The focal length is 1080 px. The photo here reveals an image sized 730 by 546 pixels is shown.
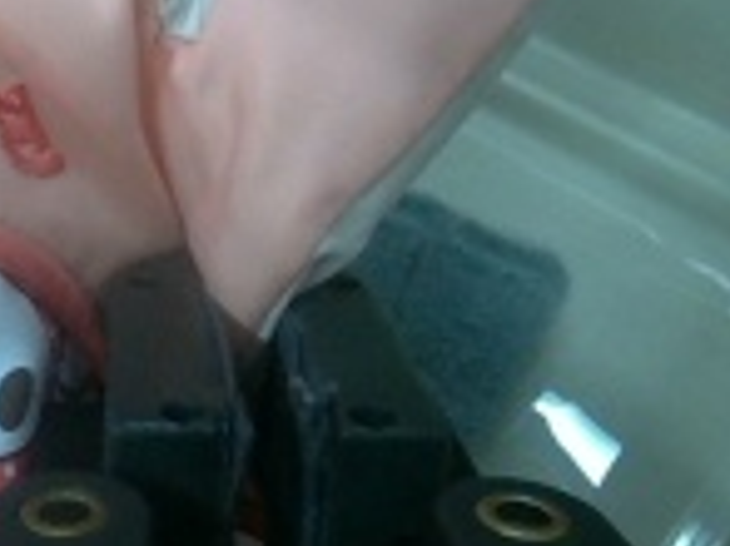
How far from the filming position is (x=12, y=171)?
0.296 ft

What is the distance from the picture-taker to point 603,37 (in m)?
0.247

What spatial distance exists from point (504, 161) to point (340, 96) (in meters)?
0.155

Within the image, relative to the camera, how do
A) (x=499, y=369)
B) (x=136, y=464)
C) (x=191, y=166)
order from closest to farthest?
1. (x=136, y=464)
2. (x=191, y=166)
3. (x=499, y=369)

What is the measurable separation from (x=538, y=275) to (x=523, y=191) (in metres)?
0.020

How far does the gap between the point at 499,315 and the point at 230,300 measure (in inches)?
5.36

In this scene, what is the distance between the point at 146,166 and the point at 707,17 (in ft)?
0.512

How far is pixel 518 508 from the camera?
76mm

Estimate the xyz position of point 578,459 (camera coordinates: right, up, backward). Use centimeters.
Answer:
(3.9, -3.5, -21.6)

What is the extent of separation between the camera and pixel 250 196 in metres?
0.097

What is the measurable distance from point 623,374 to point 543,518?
0.504 ft

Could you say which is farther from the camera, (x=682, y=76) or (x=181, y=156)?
(x=682, y=76)

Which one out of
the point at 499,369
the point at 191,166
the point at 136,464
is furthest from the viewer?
the point at 499,369

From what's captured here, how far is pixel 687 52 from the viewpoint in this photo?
23.6 cm

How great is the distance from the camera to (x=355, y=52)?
0.095m

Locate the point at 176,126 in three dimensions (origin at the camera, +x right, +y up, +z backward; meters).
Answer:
(-0.017, 0.013, -0.098)

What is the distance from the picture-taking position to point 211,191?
99 mm

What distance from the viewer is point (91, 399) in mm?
93

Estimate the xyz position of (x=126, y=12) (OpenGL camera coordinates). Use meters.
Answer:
(-0.021, 0.023, -0.094)

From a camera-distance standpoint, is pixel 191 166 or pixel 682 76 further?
pixel 682 76

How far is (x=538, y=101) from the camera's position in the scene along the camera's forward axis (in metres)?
0.253

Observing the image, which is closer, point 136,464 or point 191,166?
point 136,464
